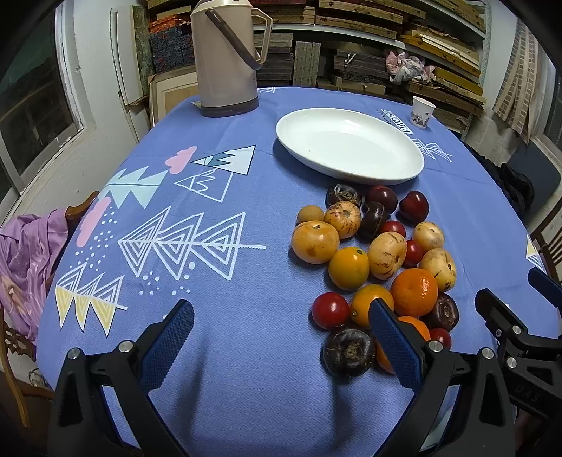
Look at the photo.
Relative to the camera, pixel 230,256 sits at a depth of 21.7 cm.
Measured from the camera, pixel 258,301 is 18.8 cm away.
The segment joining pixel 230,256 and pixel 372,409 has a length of 19.8 cm.
